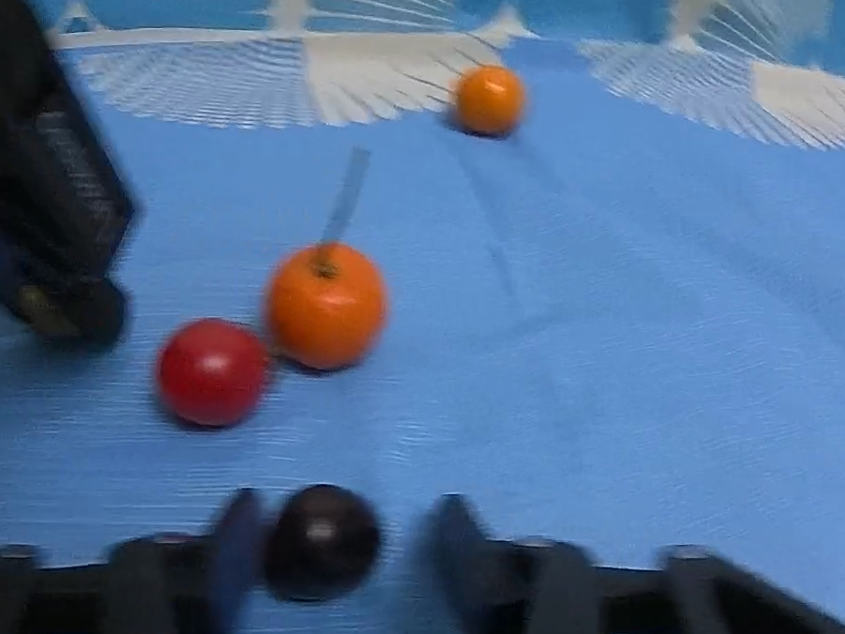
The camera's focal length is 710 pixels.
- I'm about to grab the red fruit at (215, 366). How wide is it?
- 3.0 centimeters
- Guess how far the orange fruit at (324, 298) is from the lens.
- 20.4 centimeters
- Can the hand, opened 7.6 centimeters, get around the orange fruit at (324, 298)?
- Yes
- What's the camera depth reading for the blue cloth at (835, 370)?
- 20.8 centimeters
